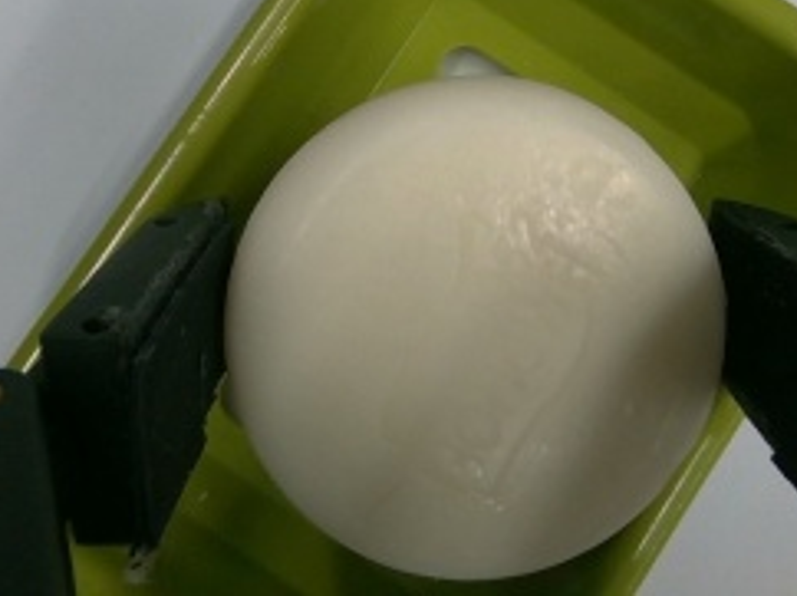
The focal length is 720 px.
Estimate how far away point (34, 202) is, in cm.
13.9
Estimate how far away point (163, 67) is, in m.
0.142
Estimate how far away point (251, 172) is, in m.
0.123
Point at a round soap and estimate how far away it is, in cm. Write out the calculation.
Pixel: (475, 307)
Opposite edges: (296, 503), (650, 149)
Size in the image = sqrt((650 - 296)**2 + (503 - 149)**2) = 501 px
Actual size ~ 5.5 cm
Distance from the camera = focal length * actual size / size in the image = 720 * 5.5 / 501 = 7.9 cm
